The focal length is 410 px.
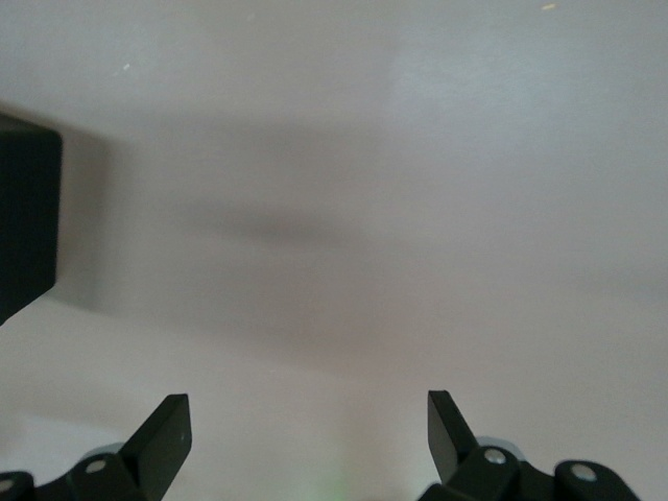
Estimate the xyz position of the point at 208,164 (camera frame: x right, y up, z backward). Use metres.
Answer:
(-0.155, 0.106, -0.485)

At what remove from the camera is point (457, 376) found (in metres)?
0.545

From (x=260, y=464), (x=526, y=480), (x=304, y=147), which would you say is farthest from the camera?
(x=260, y=464)

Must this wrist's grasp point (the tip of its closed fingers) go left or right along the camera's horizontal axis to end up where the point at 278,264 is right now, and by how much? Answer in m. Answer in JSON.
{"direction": "left", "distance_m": 0.064}

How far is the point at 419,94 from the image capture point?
0.431 m

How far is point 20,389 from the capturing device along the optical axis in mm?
651

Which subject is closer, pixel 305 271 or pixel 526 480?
pixel 526 480

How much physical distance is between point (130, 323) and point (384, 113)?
0.453 m

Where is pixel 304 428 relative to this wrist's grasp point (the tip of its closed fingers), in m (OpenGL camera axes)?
(-0.038, -0.207, -0.445)

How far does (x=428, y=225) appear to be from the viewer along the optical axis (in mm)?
480

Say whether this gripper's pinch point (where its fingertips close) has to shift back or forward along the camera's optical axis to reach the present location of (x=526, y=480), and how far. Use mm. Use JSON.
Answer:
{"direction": "back", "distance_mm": 65}

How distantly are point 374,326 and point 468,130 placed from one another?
266 millimetres

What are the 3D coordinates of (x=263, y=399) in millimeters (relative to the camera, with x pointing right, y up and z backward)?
(-109, -218, -598)

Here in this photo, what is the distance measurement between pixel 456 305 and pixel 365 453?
0.923 ft

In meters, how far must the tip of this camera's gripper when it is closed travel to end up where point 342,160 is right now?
0.344

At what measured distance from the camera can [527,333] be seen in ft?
1.679

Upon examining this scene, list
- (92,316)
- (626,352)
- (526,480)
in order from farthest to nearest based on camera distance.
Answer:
(92,316), (626,352), (526,480)

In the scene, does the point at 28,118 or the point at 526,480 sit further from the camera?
the point at 28,118

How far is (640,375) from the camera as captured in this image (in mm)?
513

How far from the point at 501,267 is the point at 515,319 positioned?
7.5 cm

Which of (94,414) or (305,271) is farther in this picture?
(94,414)

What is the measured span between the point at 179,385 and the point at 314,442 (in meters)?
0.223

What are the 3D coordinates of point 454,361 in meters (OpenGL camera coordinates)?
(0.157, -0.146, -0.538)

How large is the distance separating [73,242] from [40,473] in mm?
474

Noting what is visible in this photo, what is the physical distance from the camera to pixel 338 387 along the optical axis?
0.575 meters

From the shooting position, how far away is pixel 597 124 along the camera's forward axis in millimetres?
421

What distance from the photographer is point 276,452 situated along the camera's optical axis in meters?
0.633
